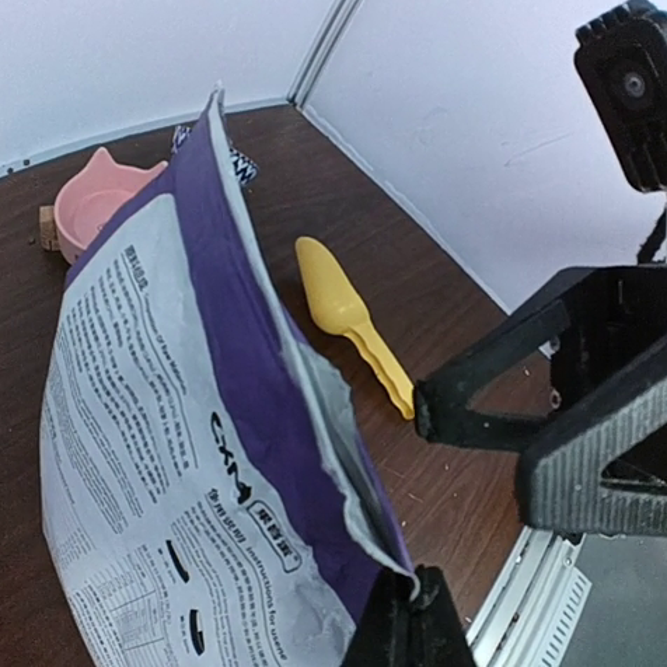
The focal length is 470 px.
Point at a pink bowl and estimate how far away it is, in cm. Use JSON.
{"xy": [94, 194], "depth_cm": 40.1}
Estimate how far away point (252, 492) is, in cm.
11.7
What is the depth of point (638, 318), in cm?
13.7
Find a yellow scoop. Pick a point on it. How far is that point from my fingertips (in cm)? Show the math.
Where the fingertips would meet: pixel (409, 589), depth ≈ 9.3 cm
Yellow scoop: pixel (338, 308), depth ≈ 47.9 cm
Ahead = object depth − fingertip depth = 47.9 − 9.3 = 38.6 cm
Right of the fingertips ≈ -6.8 cm
Down from the fingertips ≈ -9.0 cm
Distance = √(ahead² + right² + down²) = √(38.6² + (-6.8)² + (-9.0)²) = 40.2 cm
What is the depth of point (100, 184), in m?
0.400
